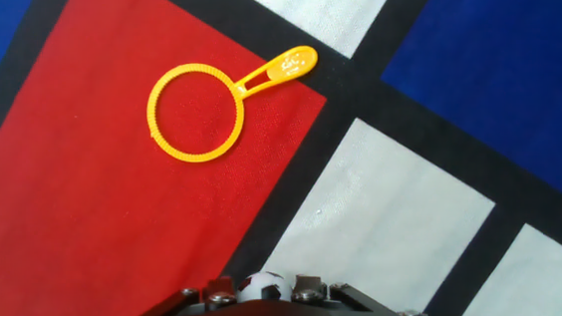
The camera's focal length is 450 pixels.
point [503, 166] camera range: 27.1 centimetres
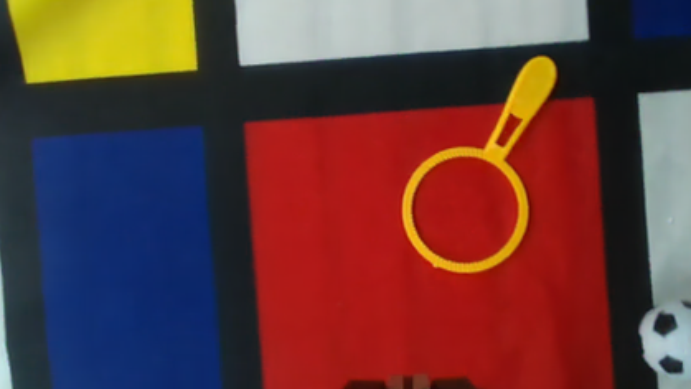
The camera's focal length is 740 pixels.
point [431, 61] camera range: 35.2 centimetres
